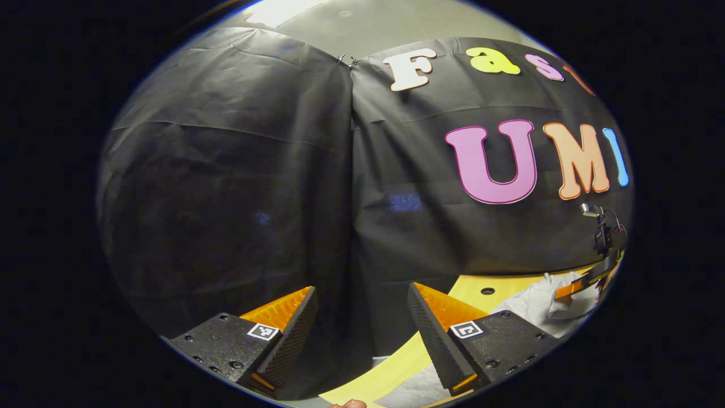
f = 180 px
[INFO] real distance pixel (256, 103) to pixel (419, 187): 0.598 m.
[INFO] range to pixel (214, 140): 0.243 m.
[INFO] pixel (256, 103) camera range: 0.310 m.
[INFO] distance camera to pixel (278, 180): 0.384 m.
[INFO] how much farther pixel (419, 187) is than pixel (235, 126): 0.354 m.
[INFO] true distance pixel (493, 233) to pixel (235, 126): 0.827 m.
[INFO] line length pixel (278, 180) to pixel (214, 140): 0.188 m.
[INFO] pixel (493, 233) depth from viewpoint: 0.516 m.
